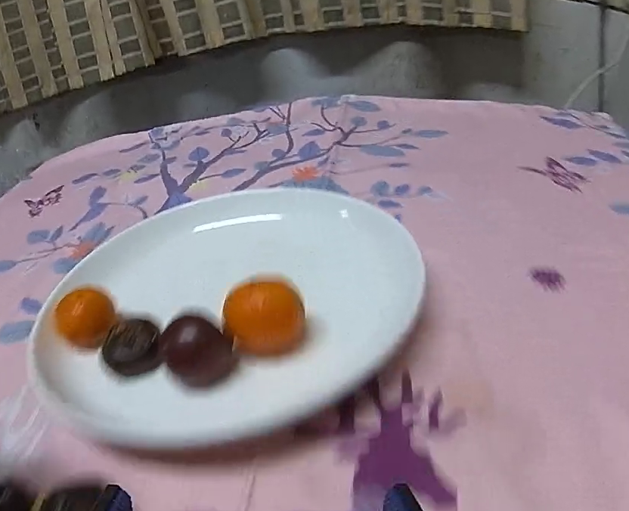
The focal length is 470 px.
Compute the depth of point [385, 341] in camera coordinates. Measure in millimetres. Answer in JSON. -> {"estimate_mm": 223}
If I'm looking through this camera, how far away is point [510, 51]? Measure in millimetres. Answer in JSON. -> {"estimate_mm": 955}
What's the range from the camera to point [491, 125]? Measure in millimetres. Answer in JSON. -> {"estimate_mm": 554}
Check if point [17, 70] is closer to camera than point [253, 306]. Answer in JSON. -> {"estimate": false}
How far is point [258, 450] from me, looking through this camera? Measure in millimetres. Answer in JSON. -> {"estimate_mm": 212}
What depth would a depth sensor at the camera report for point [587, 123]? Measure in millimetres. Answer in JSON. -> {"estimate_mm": 550}
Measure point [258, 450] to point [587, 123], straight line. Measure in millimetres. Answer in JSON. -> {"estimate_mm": 604}
